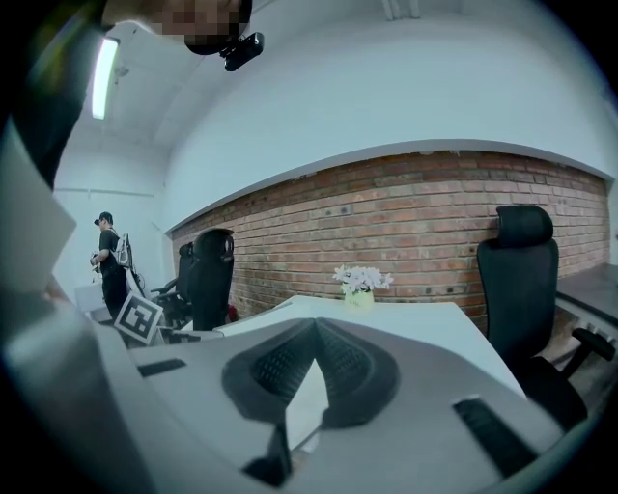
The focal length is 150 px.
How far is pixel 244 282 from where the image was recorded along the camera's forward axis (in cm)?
110.0

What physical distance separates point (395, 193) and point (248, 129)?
3.445ft

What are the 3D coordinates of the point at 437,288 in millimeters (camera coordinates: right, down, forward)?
(584, 203, 553)

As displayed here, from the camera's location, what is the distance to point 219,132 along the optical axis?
38.96 inches

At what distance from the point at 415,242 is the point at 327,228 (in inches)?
17.40

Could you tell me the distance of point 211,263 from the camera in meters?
0.658

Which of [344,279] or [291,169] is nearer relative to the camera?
[344,279]

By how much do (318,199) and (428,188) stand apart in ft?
1.843

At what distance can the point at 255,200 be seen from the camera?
3.290 feet

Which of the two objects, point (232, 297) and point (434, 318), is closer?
point (434, 318)

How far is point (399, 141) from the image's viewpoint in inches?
18.57

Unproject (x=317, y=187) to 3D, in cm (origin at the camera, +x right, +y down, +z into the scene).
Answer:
(1.8, -33.0, 78.9)

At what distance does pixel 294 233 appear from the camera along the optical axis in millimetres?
868

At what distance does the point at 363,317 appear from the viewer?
0.519 metres

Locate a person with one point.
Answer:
(109, 257)

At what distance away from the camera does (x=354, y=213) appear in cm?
71.1

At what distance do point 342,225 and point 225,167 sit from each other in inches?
38.79

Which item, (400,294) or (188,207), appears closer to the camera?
(400,294)
